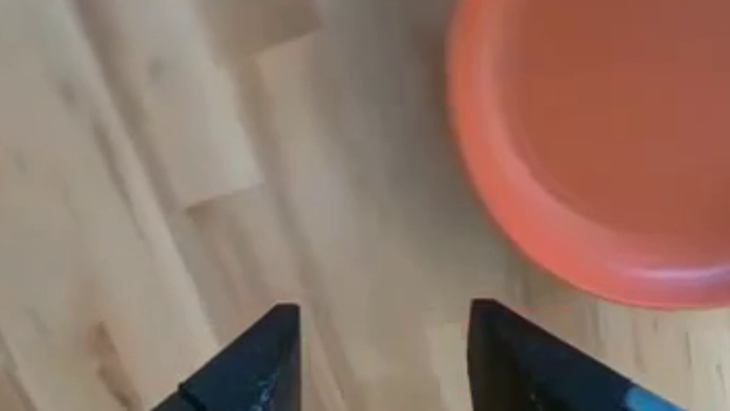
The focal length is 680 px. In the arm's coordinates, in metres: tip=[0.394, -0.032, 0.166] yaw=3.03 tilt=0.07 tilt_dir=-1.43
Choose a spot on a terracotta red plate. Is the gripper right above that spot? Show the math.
Terracotta red plate: pixel (716, 26)
Where the gripper would land: (357, 140)
Offset right in the picture ≈ 0.135 m
Offset up in the picture ≈ 0.045 m
Picture right, in the arm's axes = (cos(yaw), sin(yaw)) = (cos(3.03), sin(3.03)) = (-0.994, 0.111)
Picture up, in the arm's axes = (-sin(yaw), cos(yaw)) = (-0.111, -0.994)
Move = offset right × picture right + offset up × picture up = 0.135 × (-0.994, 0.111) + 0.045 × (-0.111, -0.994) = (-0.139, -0.030) m
New position = tip + move = (0.394, -0.032) + (-0.139, -0.030) = (0.255, -0.062) m
Length of the move = √((-0.139)² + (-0.030)²) = 0.142 m
Lined up (within 0.02 m)? 0.142 ≥ 0.02, so no
